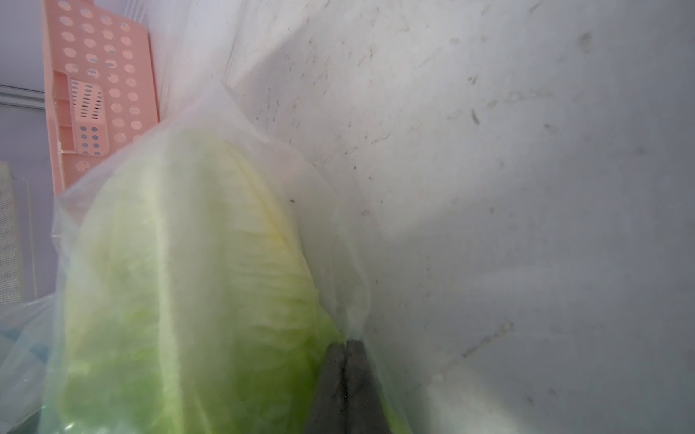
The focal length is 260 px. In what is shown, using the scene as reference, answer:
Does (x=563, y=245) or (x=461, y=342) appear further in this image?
(x=461, y=342)

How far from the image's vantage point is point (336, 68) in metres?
0.119

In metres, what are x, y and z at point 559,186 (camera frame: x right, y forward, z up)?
(0.059, 0.074, 0.008)

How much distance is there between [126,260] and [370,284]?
8.9cm

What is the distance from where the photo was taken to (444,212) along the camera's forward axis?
94 millimetres

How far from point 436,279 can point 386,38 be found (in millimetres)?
89

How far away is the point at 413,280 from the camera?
0.106m

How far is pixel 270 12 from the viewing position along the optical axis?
5.83 inches

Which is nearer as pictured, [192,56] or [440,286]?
[440,286]

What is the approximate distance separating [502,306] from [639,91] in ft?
0.205

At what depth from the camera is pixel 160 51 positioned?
0.285 m

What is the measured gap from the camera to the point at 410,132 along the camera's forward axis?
0.099 m

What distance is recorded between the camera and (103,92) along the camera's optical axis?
0.261 meters

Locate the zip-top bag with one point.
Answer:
(327, 238)

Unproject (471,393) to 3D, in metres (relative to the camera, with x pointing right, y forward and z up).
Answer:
(0.044, 0.096, -0.058)

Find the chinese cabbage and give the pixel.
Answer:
(183, 287)

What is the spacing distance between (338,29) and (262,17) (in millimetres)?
68

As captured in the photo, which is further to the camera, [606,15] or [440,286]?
[440,286]

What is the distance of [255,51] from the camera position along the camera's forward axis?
0.529 ft
